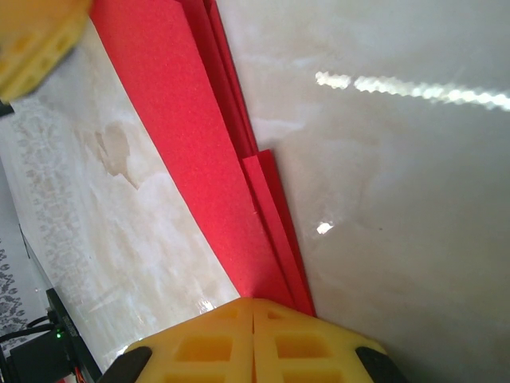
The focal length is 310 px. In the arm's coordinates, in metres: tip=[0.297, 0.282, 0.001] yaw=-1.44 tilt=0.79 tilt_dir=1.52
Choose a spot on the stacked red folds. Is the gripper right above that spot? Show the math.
Stacked red folds: pixel (199, 152)
Where the gripper would land: (257, 313)
Gap right in the image ≈ -0.018 m
Gap up in the image ≈ 0.047 m
Image right, in the arm's axes = (cos(yaw), sin(yaw)) = (cos(-1.44), sin(-1.44)) = (0.130, -0.991)
Image up, in the arm's axes = (-sin(yaw), cos(yaw)) = (0.991, 0.130)
Move = gap right × image right + gap up × image up = -0.018 × (0.130, -0.991) + 0.047 × (0.991, 0.130) = (0.044, 0.024) m
Target = tip + move = (0.297, 0.282) + (0.044, 0.024) = (0.341, 0.306) m
Distance to move = √(0.044² + 0.024²) = 0.050 m
Lined up (within 0.02 m)? 0.050 ≥ 0.02, so no
